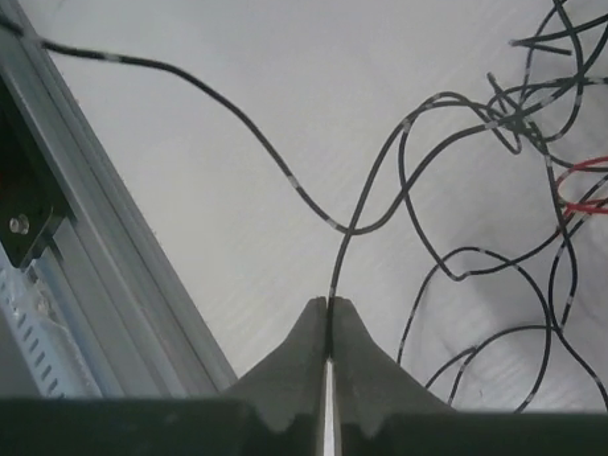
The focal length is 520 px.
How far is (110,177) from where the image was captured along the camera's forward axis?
0.315 metres

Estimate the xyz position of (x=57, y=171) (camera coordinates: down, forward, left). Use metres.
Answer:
(-0.037, 0.344, 0.158)

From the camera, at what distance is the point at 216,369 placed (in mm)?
271

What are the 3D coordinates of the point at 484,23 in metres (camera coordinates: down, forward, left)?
(-0.075, 0.190, -0.067)

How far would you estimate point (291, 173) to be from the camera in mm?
239

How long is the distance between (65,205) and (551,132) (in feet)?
0.950

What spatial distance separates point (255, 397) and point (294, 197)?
0.533ft

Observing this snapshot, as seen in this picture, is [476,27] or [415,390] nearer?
[415,390]

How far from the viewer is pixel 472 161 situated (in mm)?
193

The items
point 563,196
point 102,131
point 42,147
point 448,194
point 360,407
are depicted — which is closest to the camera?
point 360,407

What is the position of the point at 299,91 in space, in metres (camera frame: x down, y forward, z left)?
(-0.061, 0.235, 0.001)

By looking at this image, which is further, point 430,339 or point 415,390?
point 430,339

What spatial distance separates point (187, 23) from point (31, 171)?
15.2cm

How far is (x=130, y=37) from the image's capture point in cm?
29.8

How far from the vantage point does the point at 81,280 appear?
33.6 cm

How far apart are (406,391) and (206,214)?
20.1 cm

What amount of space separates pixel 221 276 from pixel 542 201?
15.7 centimetres

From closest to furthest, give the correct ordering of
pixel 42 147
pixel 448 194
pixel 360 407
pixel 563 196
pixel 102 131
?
pixel 360 407, pixel 563 196, pixel 448 194, pixel 102 131, pixel 42 147

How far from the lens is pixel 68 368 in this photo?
348 millimetres

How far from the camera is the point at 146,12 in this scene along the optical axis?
290mm

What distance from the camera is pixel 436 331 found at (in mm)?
201

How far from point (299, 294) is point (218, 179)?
7.3cm

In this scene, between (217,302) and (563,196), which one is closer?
(563,196)
